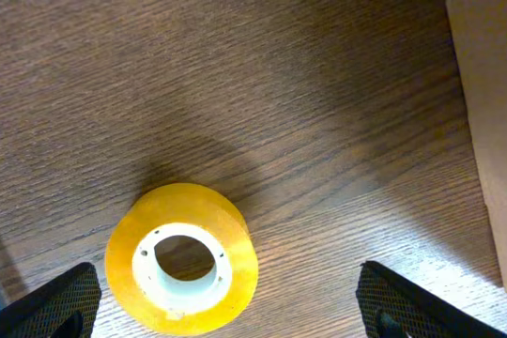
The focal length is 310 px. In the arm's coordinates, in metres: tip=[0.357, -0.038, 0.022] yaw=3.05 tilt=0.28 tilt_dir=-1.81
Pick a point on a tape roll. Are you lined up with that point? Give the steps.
Tape roll: at (182, 308)
Where the gripper would land: (228, 258)
Error right in the image ≈ -0.017 m
Error up in the image ≈ -0.020 m
Image right, in the arm's axes = (cos(yaw), sin(yaw)) = (cos(3.05), sin(3.05)) = (-0.996, 0.091)
Image up, in the arm's axes = (-sin(yaw), cos(yaw)) = (-0.091, -0.996)
Move = error right × image right + error up × image up = -0.017 × (-0.996, 0.091) + (-0.020) × (-0.091, -0.996) = (0.019, 0.018) m
New position = tip + move = (0.357, -0.038) + (0.019, 0.018) = (0.376, -0.020) m
Length of the move = √(0.019² + 0.018²) = 0.026 m
Lined up (within 0.02 m)? 0.026 ≥ 0.02, so no
